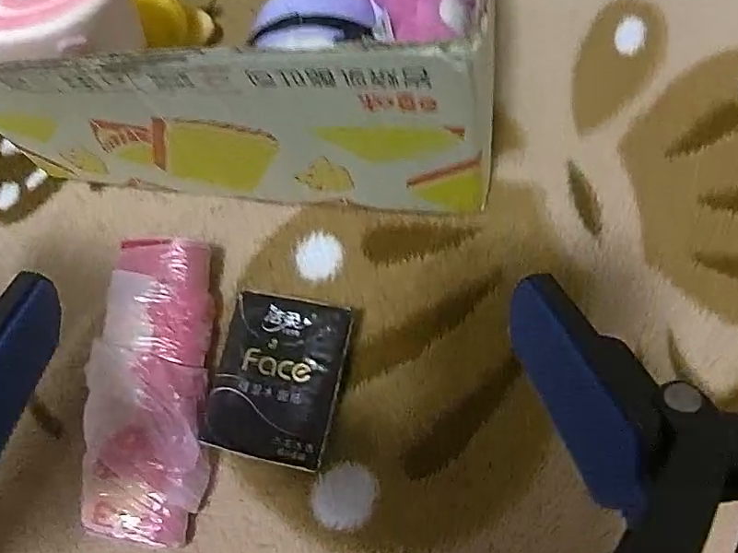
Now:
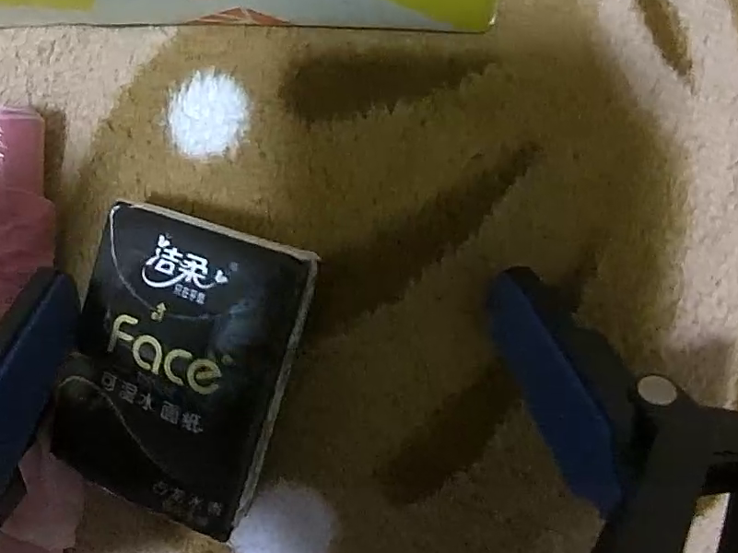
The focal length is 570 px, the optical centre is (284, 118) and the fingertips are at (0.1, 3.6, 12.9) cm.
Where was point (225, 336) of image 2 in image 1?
[312, 350]
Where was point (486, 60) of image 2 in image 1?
[476, 230]
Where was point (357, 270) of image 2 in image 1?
[392, 340]
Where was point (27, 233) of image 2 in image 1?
[196, 314]
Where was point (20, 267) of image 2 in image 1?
[191, 333]
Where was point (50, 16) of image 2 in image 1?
[221, 190]
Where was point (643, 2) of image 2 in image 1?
[575, 192]
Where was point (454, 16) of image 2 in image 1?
[457, 206]
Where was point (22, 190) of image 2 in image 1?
[196, 289]
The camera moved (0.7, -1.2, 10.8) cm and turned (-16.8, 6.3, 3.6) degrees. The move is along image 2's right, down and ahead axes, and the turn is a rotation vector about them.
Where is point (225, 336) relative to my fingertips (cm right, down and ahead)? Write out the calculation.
Same point in image 1: (312, 350)
Lens distortion: too large to triangulate
Depth by eye: about 10.0 cm
Right of the camera: about -1.1 cm
Down from the camera: about 4.0 cm
From the fingertips = (right, down, depth) - fingertips = (-1.1, 4.0, 10.0) - (0.1, 3.6, 12.9) = (-1.2, 0.4, -2.9) cm
Between the fingers? maybe
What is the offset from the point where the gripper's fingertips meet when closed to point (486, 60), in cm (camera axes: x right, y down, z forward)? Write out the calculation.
Same point in image 1: (476, 230)
Lens distortion: small
Without the rotation = (476, 230) rotated by (16.8, -6.3, -3.6) degrees = (408, 51)
Disparity in x = 408 - 486 = -78 px
Pixels from centre = 408 - 284 = 124 px
Depth = (focal length * move right - pixels from centre * move ahead) / disparity = (570 * 0.7 - 124 * 10.8) / (-78) = (399 - 1339.2) / (-78) = -940.2 / (-78) = 12.1 cm
Right of the camera: about 4.5 cm
Down from the camera: about -1.3 cm
From the fingertips = (right, down, depth) - fingertips = (4.5, -1.3, 12.1) - (0.1, 3.6, 12.9) = (4.4, -4.9, -0.8) cm
Between the fingers? no
